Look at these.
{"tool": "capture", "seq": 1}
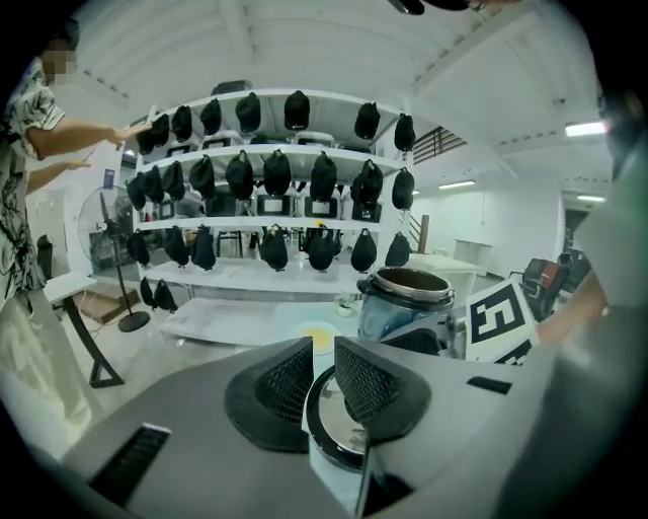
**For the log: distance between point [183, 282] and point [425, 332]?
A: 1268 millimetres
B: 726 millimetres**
A

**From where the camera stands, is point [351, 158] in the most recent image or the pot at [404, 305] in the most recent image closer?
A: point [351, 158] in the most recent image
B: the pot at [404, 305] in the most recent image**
B

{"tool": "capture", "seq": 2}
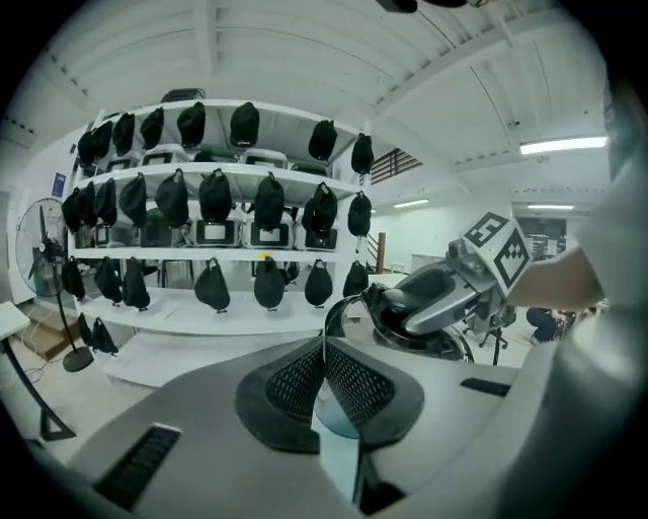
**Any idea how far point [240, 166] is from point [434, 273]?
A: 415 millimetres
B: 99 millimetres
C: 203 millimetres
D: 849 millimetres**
D

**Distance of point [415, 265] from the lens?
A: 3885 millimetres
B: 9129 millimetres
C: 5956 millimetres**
A

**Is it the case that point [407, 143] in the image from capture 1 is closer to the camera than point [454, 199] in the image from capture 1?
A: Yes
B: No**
A

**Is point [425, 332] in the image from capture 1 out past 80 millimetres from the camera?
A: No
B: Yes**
B

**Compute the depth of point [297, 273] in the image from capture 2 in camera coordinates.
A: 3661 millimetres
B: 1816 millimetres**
B

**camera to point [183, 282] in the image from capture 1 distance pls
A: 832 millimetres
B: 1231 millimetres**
A

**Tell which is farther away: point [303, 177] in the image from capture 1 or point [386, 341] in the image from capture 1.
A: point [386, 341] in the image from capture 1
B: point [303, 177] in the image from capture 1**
B

